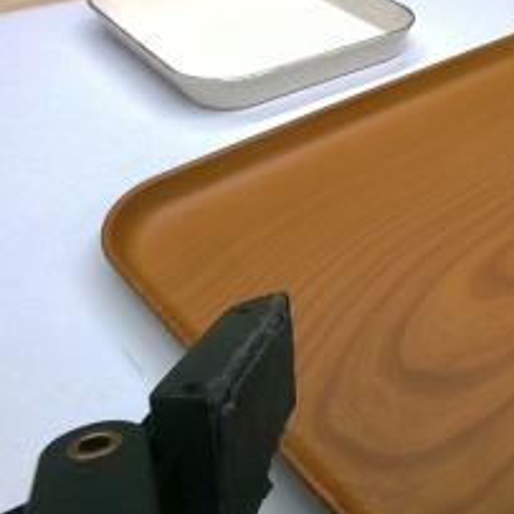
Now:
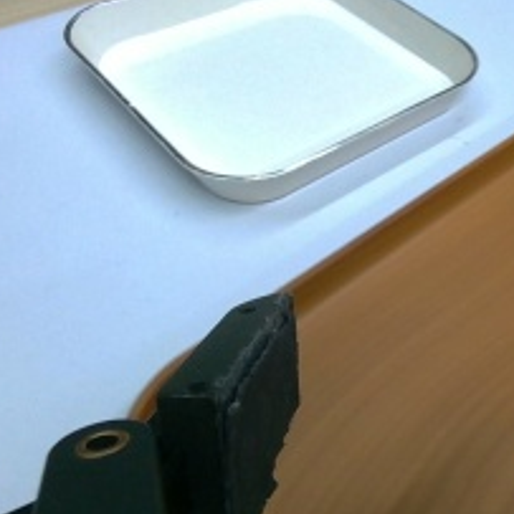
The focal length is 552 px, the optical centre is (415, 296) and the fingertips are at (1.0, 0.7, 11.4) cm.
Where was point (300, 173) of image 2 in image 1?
[265, 83]
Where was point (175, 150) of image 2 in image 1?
[163, 62]
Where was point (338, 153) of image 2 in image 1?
[296, 71]
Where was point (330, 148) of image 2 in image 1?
[290, 64]
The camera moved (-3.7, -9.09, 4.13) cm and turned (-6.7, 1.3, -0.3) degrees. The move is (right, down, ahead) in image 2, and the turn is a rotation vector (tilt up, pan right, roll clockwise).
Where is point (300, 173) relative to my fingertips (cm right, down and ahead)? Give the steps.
Match in image 1: (265, 83)
Lens distortion: small
With the camera's turn undone = (265, 83) rotated by (6.7, -1.3, 0.3) degrees = (244, 2)
Disparity in y = 2 - 173 = -171 px
Pixels from centre = 2 - 296 = -294 px
Depth = (focal length × move down - pixels from centre × move ahead) / disparity = (552 × (-9.09) - (-294) × 4.13) / (-171) = (-5017.68 - (-1214.22)) / (-171) = -3803.46 / (-171) = 22.2 cm
Right of the camera = (x - centre x) × depth / focal length = (300 - 415) × 22.2 / 552 = -4.6 cm
Down from the camera = (y - centre y) × depth / focal length = (173 - 296) × 22.2 / 552 = -4.9 cm
Offset = (right, down, depth) - fingertips = (-4.6, -4.9, 22.2) - (1.0, 0.7, 11.4) = (-5.6, -5.6, 10.8) cm
Would closing now pinch that exact spot? no
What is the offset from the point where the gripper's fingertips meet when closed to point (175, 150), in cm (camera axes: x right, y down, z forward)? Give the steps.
Match in image 1: (163, 62)
Lens distortion: small
With the camera's turn undone = (163, 62) rotated by (6.7, -1.3, 0.3) degrees = (133, -23)
Disparity in y = -23 - 150 = -173 px
Pixels from centre = -23 - 296 = -319 px
Depth = (focal length × move down - pixels from centre × move ahead) / disparity = (552 × (-9.09) - (-319) × 4.13) / (-173) = (-5017.68 - (-1317.47)) / (-173) = -3700.21 / (-173) = 21.4 cm
Right of the camera = (x - centre x) × depth / focal length = (175 - 415) × 21.4 / 552 = -9.3 cm
Down from the camera = (y - centre y) × depth / focal length = (150 - 296) × 21.4 / 552 = -5.7 cm
Offset = (right, down, depth) - fingertips = (-9.3, -5.7, 21.4) - (1.0, 0.7, 11.4) = (-10.3, -6.4, 10.0) cm
Would closing now pinch that exact spot? no
